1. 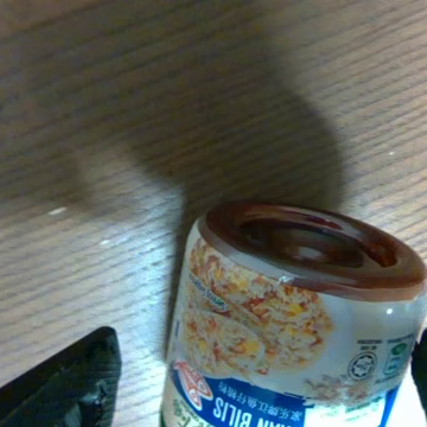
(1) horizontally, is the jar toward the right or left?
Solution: right
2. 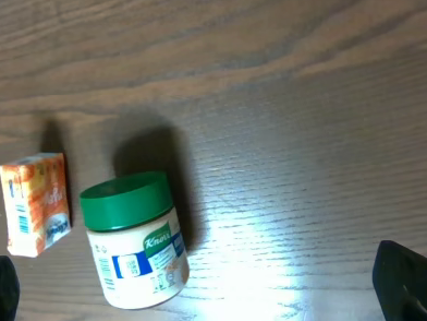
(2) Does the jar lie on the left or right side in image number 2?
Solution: left
